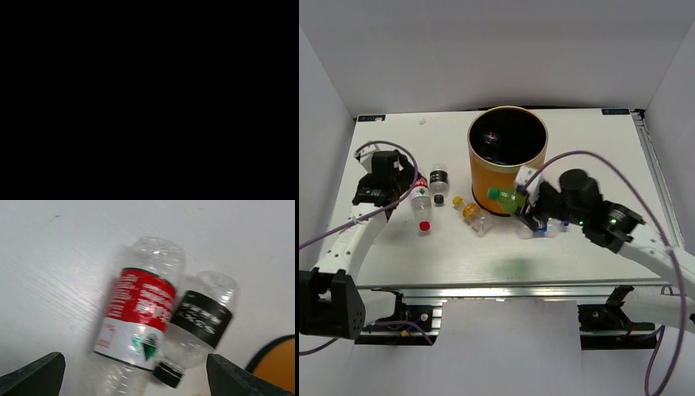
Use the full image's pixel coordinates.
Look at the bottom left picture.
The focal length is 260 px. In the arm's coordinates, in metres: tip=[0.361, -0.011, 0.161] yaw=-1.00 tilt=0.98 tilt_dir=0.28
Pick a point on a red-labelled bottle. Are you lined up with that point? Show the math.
Red-labelled bottle: at (139, 317)
Where the gripper would land, going straight down: (96, 351)
Offset right in the picture ~ 0.035 m
Offset up in the picture ~ 0.031 m
Picture right, in the arm's axes = (cos(yaw), sin(yaw)) = (cos(-1.00), sin(-1.00)) = (0.540, -0.841)
Picture up, in the arm's axes = (-sin(yaw), cos(yaw)) = (0.841, 0.540)
Move = offset right * picture right + offset up * picture up = 0.035 * (0.540, -0.841) + 0.031 * (0.841, 0.540) = (0.045, -0.013) m
New position = tip + move = (0.361, -0.011) + (0.045, -0.013) = (0.406, -0.024) m
Length of the move = sqrt(0.045**2 + (-0.013)**2) = 0.047 m
Lined up (within 0.02 m)? 0.047 >= 0.02, so no
